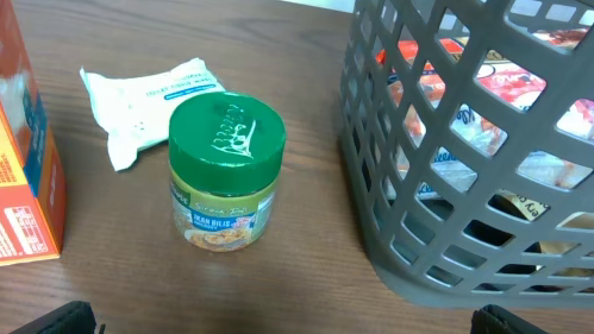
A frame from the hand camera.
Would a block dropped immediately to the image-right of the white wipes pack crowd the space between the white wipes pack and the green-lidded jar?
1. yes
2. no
1
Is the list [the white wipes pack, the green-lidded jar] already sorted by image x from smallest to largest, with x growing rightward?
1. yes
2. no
1
